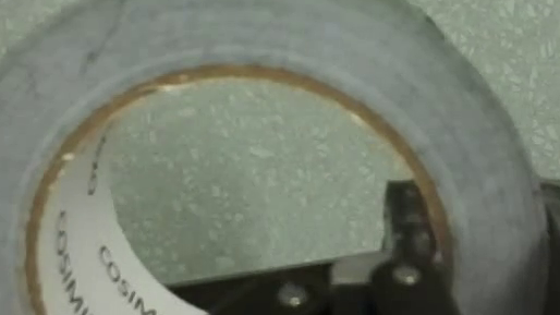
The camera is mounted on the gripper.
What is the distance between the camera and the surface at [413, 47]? Around 14.2 centimetres.
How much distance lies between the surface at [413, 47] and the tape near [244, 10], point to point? Around 3.1 centimetres.
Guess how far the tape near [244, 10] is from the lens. Around 14.0 centimetres.
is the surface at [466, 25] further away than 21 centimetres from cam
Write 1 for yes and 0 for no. 1
